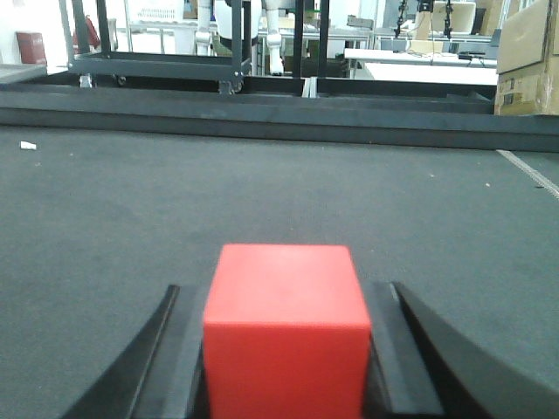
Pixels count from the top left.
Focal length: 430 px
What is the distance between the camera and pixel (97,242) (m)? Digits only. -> 0.561
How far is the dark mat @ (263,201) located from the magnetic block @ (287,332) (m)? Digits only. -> 0.607
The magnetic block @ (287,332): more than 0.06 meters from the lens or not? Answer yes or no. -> Yes.
